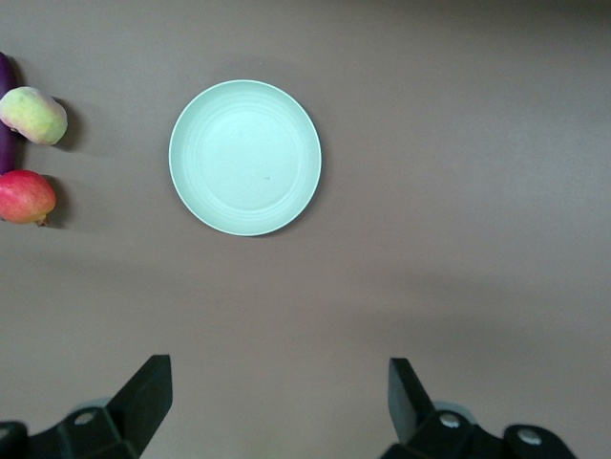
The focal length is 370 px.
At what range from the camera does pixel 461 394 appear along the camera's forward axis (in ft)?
2.029

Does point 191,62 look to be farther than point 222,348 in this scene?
No

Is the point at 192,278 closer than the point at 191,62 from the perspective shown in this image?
No

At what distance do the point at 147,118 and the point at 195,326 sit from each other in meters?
0.343

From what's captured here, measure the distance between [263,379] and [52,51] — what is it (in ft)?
2.017

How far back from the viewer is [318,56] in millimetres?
546

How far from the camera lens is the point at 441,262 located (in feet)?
1.928

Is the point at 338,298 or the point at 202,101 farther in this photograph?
the point at 338,298

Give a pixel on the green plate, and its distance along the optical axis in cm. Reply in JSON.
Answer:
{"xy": [245, 158], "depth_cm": 56.5}

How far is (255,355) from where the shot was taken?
2.041ft

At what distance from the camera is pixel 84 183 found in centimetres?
58.7

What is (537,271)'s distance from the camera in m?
0.585

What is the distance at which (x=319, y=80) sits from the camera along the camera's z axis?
552 mm

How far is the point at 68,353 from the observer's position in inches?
24.98

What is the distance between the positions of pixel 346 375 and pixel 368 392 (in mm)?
50

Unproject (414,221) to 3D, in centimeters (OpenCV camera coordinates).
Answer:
(16.8, -1.5, 57.9)

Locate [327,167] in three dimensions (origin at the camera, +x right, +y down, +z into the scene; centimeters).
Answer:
(3.1, -9.7, 57.1)

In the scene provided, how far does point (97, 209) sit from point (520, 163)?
26.36 inches
